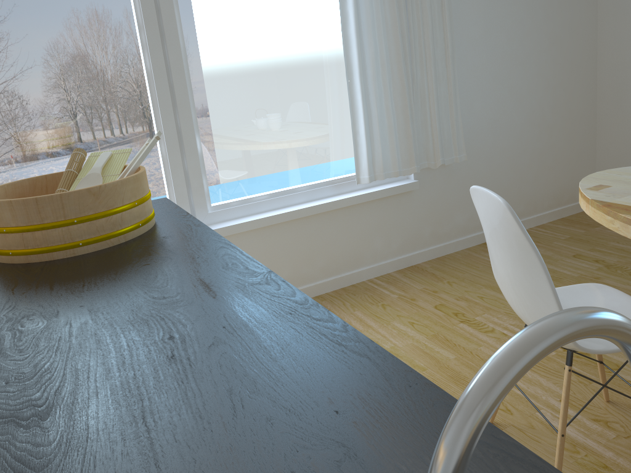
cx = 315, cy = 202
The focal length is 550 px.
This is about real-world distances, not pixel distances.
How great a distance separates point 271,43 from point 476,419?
286cm

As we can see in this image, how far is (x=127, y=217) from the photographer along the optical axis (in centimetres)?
122

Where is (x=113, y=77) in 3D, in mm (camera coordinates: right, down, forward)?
(-951, -586, 2571)

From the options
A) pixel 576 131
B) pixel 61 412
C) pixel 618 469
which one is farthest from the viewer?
pixel 576 131

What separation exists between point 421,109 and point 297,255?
1123mm

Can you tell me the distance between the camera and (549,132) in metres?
3.85

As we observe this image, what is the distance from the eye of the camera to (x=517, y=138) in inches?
146

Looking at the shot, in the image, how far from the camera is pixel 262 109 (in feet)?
9.64

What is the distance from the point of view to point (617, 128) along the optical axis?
12.9 ft

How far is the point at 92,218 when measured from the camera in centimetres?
116

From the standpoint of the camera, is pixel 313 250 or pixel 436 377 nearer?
pixel 436 377

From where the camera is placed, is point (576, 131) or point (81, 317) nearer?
point (81, 317)

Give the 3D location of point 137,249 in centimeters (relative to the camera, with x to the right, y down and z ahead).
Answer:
(-38, 10, 115)

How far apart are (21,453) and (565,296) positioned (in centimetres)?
168

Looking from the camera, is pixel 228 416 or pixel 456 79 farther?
pixel 456 79

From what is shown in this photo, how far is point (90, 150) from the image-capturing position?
101 inches

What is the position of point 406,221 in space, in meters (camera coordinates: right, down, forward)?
(0.56, 0.12, 3.39)

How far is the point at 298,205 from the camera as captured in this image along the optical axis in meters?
3.06

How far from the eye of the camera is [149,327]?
77 centimetres

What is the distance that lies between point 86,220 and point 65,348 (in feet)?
1.54

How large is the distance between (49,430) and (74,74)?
2260 millimetres

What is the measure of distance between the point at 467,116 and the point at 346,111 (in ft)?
2.78

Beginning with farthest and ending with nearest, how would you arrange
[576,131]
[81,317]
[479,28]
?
[576,131] → [479,28] → [81,317]
